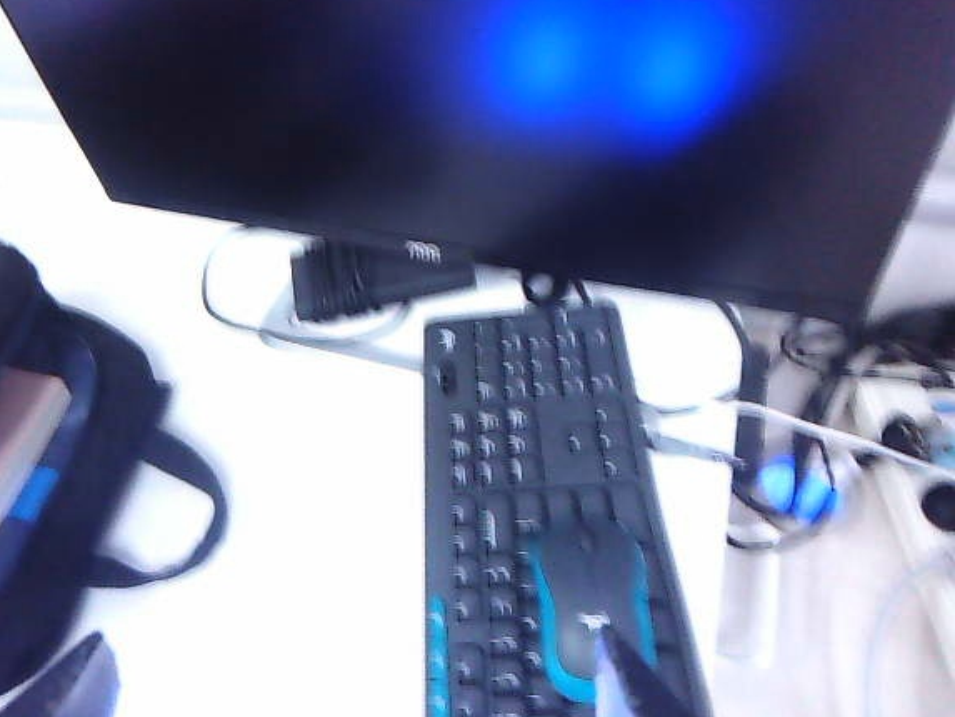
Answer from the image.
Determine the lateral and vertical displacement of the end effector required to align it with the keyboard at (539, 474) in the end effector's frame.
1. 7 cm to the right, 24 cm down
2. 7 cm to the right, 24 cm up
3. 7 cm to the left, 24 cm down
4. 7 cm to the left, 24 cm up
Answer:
1
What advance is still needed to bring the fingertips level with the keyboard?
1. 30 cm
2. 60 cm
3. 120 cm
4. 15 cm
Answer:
1
